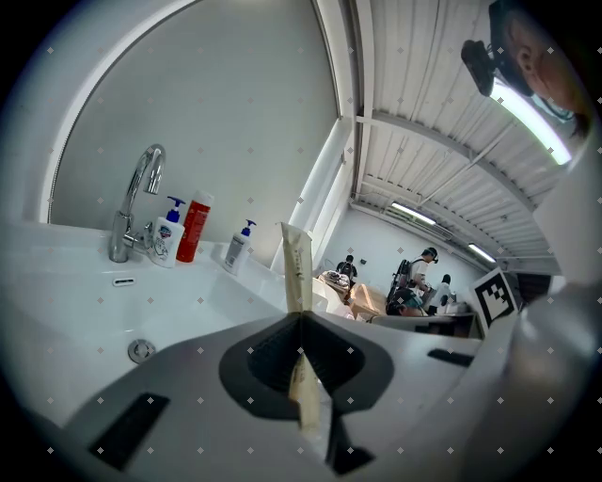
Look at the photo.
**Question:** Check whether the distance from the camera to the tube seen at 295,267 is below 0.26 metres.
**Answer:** Yes

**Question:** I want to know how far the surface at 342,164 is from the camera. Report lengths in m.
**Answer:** About 2.41 metres

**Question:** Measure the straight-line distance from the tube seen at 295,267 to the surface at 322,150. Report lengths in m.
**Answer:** About 1.69 metres

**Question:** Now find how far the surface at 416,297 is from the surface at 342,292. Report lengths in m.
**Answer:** About 1.19 metres

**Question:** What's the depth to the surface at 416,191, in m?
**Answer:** About 2.67 metres

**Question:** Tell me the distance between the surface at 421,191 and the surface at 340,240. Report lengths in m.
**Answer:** About 2.49 metres

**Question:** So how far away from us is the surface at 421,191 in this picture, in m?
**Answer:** About 2.54 metres

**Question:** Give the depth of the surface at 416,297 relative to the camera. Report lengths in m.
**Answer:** About 0.91 metres

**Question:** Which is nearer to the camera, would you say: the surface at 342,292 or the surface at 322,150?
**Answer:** The surface at 322,150

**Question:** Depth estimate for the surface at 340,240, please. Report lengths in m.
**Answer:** About 4.17 metres

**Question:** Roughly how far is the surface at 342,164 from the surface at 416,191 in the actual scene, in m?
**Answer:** About 1.93 metres

